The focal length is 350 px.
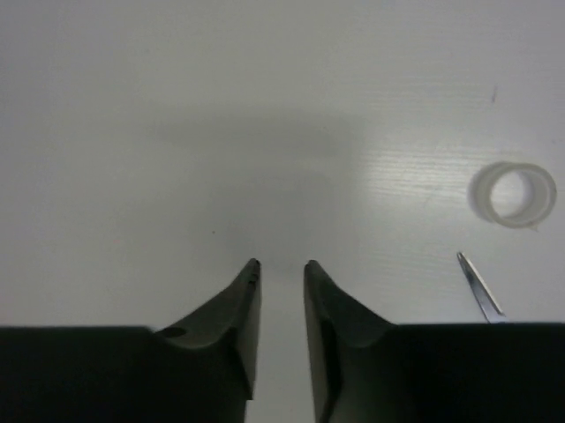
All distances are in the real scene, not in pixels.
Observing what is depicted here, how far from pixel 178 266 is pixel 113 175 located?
4.21 inches

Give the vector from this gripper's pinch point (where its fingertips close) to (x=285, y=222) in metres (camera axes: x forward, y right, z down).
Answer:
(0.161, 0.001, -0.016)

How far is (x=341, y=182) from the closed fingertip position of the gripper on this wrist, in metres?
0.16

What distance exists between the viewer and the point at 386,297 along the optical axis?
30.5 centimetres

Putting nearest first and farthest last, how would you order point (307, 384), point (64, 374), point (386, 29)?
1. point (64, 374)
2. point (386, 29)
3. point (307, 384)

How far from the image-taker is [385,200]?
29.3 centimetres

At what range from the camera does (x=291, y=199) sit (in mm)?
305

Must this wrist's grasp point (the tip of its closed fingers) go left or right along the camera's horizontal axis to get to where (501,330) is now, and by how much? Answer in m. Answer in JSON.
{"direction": "right", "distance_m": 0.024}

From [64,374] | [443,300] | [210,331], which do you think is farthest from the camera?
[443,300]

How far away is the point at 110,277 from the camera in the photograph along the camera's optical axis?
34.7 cm

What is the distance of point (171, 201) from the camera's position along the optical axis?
1.063 ft

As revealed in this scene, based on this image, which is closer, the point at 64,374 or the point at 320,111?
the point at 64,374

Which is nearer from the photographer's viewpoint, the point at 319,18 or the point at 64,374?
the point at 64,374

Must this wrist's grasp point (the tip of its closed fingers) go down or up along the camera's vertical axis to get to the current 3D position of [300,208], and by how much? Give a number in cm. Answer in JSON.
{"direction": "up", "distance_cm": 2.8}

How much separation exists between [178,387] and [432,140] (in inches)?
10.85

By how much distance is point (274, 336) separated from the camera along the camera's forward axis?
1.075 ft

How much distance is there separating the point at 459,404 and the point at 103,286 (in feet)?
1.24

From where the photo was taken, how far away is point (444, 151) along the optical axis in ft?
0.92

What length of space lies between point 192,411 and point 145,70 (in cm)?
31.5

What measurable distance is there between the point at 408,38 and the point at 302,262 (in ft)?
0.67

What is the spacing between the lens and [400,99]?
0.28 meters

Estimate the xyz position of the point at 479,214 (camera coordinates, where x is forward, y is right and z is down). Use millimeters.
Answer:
(282, 158, 1)

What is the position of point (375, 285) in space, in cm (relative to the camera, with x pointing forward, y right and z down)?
(30.5, 7.8, 6.3)

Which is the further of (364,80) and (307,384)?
(307,384)

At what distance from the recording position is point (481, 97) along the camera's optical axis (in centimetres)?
26.9

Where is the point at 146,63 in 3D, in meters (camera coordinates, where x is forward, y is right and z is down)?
(0.308, -0.125, -0.135)

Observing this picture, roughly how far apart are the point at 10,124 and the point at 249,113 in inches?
9.63
